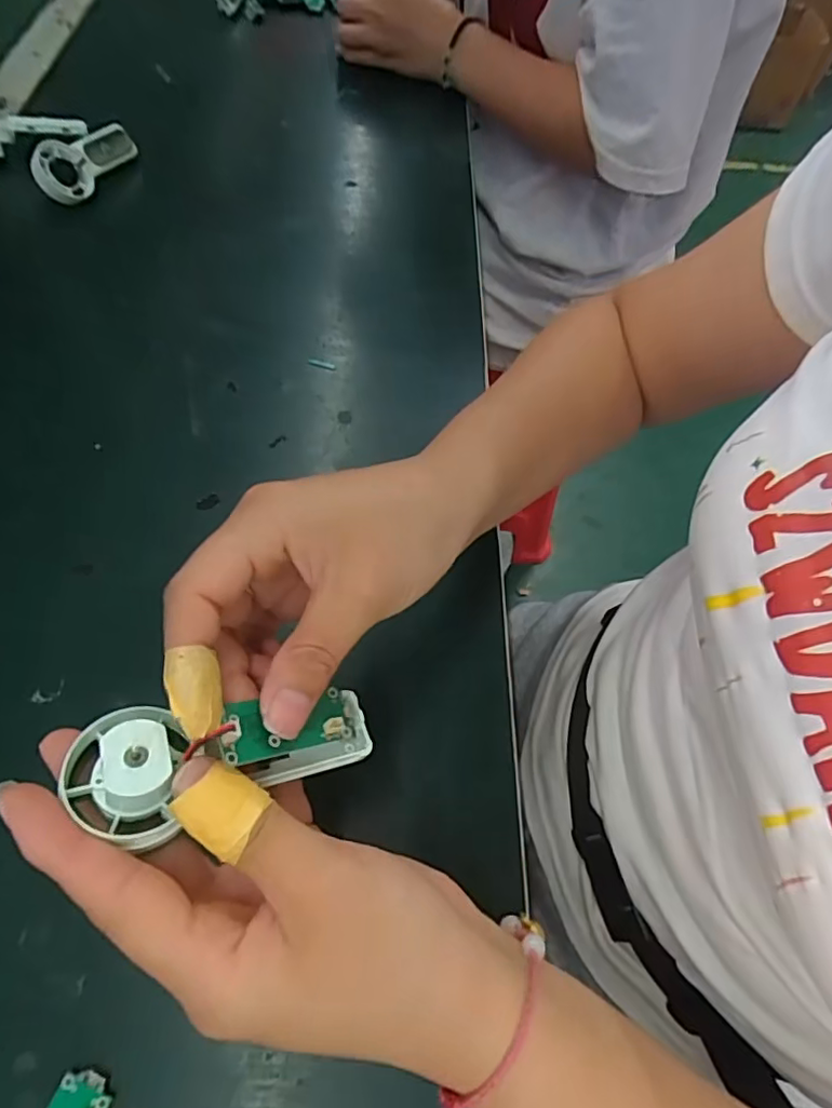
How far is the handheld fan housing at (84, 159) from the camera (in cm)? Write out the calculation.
Endpoints: (31, 174), (138, 149)
Actual size ≈ 8.7 cm
Size in the image = √((138 − 31)² + (174 − 149)²) = 110 px
Focal length ≈ 610 px
Depth = focal length × actual size / size in the image = 610 × 8.7 / 110 = 48.2 cm
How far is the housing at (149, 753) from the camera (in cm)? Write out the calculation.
Endpoints: (67, 813), (352, 692)
Actual size ≈ 9.3 cm
Size in the image = √((352 − 67)² + (813 − 692)²) = 310 px
Depth = focal length × actual size / size in the image = 610 × 9.3 / 310 = 18.3 cm
